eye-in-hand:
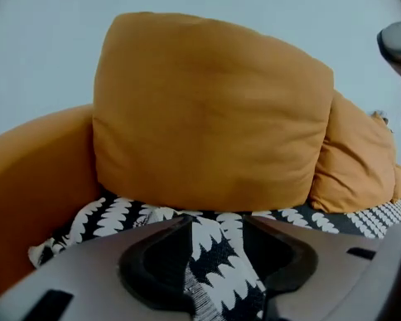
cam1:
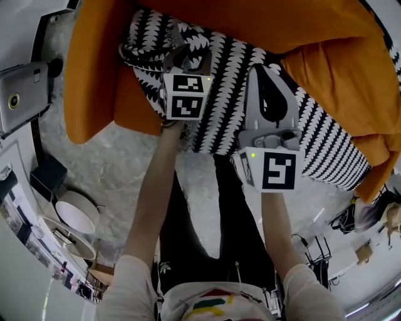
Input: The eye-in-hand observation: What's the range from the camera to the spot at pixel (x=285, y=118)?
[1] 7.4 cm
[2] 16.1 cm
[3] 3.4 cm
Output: 2
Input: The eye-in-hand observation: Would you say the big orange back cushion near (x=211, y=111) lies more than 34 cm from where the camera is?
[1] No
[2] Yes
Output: 1
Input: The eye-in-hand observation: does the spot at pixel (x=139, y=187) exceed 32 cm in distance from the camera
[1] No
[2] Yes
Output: 1
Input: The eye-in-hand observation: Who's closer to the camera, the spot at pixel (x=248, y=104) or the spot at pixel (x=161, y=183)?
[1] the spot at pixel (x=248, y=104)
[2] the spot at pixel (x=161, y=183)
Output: 1
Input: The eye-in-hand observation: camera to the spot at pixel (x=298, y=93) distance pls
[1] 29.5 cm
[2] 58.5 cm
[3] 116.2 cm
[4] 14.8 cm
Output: 4
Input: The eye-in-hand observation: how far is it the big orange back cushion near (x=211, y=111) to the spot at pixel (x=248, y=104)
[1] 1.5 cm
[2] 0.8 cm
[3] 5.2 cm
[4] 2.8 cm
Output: 3
